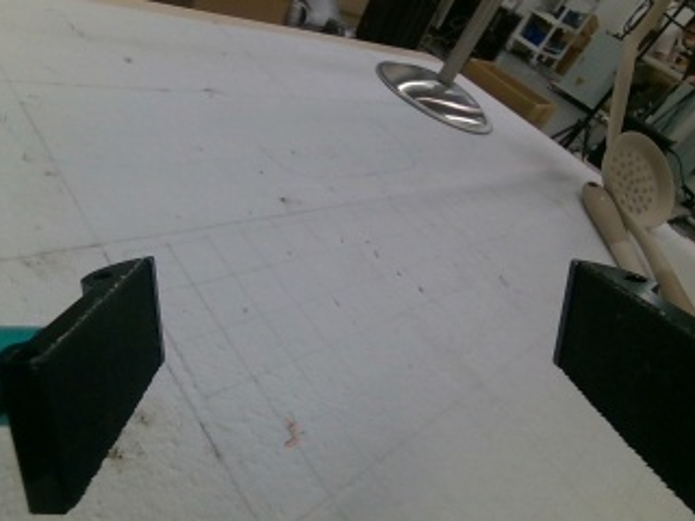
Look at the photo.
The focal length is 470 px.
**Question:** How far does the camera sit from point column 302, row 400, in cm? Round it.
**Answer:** Around 17cm.

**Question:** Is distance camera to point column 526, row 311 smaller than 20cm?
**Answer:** No.

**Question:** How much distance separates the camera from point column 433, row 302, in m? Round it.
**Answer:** Around 0.26m.

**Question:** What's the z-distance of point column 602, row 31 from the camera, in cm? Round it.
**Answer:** Around 389cm.

